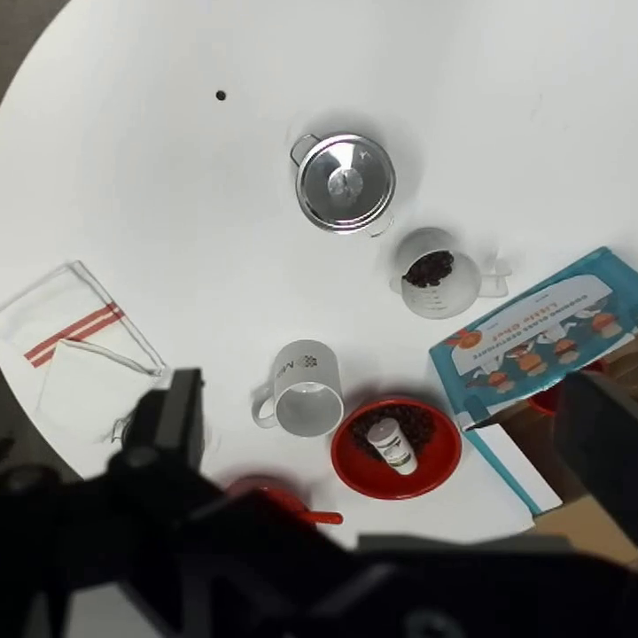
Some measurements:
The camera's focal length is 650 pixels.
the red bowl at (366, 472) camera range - 888 millimeters
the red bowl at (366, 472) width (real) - 169 millimeters
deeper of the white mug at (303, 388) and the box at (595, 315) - the white mug
